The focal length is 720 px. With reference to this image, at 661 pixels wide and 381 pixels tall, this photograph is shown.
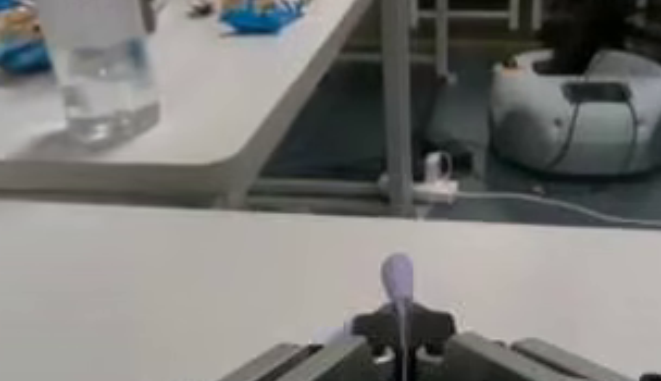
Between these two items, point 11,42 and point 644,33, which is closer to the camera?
point 11,42

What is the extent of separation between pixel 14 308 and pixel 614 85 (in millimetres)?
1884

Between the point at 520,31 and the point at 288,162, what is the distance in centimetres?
162.7

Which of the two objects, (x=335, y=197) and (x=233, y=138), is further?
(x=335, y=197)

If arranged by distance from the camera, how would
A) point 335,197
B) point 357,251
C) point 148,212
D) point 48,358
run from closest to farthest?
1. point 48,358
2. point 357,251
3. point 148,212
4. point 335,197

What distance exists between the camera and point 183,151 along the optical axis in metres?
0.532

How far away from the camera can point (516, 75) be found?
6.861 ft

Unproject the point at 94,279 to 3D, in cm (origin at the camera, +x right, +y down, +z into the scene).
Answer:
(-12.3, 4.7, 39.7)

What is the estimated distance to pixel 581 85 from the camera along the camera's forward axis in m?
1.977

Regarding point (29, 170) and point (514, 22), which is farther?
point (514, 22)

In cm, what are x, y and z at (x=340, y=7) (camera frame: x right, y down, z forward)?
(1.5, -22.2, 89.2)

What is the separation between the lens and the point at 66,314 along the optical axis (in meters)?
0.372

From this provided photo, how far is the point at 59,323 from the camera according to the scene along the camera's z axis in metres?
0.367

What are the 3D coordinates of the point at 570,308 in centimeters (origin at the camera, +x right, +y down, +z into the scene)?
(11.7, 5.7, 33.6)

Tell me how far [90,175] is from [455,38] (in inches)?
119.85

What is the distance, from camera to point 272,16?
31.41 inches

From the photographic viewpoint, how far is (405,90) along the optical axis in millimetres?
1708

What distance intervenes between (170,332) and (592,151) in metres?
1.779

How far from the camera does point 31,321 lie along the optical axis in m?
0.369

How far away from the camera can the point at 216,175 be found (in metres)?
0.514

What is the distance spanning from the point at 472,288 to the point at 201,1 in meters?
0.648

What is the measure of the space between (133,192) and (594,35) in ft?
5.938

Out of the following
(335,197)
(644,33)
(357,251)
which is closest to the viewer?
(357,251)
